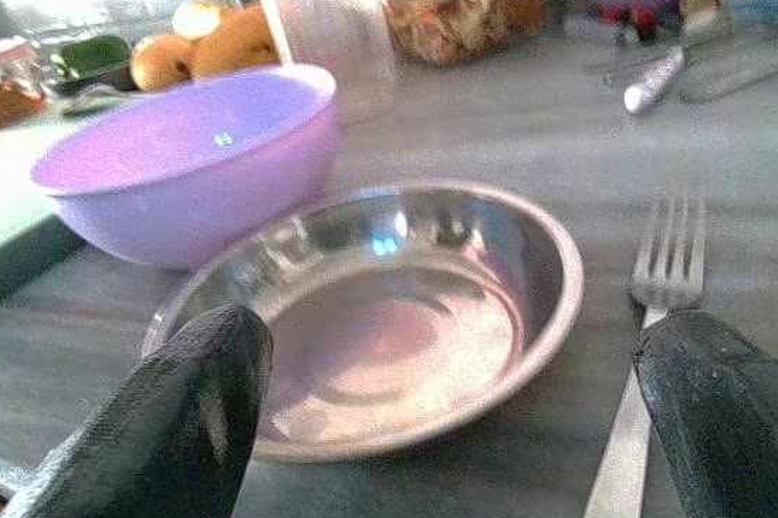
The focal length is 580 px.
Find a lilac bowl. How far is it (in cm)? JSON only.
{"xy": [181, 172], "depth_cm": 21.0}
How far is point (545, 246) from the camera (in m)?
0.184
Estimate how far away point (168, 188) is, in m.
0.214
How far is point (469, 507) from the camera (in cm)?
14.7
